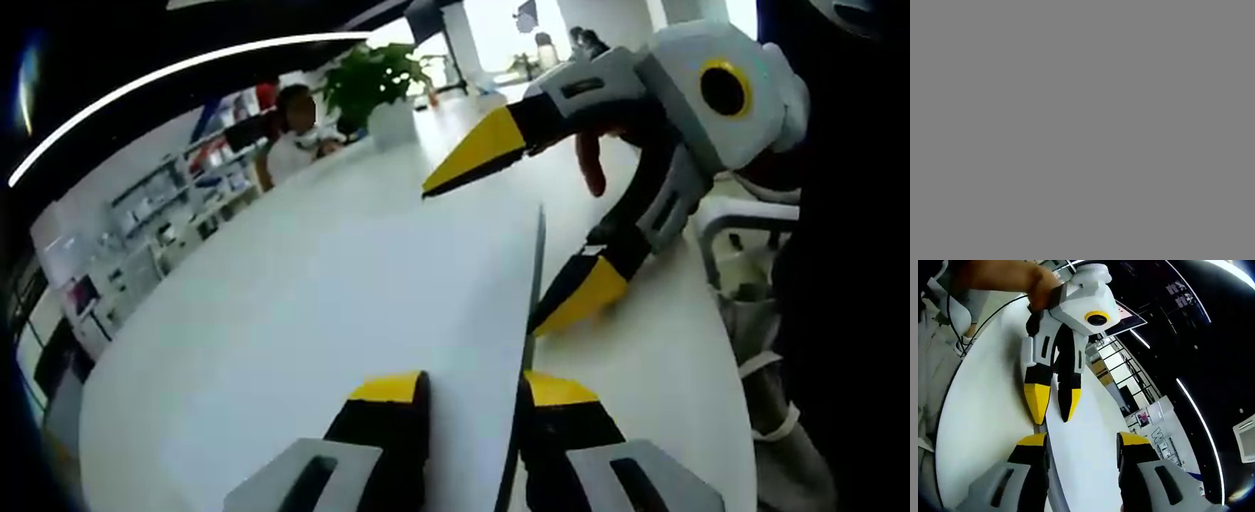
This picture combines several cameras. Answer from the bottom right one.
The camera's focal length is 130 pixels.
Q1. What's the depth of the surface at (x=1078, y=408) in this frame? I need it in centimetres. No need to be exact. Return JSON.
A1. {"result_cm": 26}

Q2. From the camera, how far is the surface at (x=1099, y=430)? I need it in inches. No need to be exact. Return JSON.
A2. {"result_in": 13}

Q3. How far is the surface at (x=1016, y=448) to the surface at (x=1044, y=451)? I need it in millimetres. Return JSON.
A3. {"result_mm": 22}

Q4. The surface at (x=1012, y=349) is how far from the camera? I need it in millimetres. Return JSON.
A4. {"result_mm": 162}

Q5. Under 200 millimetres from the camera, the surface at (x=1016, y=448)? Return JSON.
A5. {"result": true}

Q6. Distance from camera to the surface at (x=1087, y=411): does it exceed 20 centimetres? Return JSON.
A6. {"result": true}

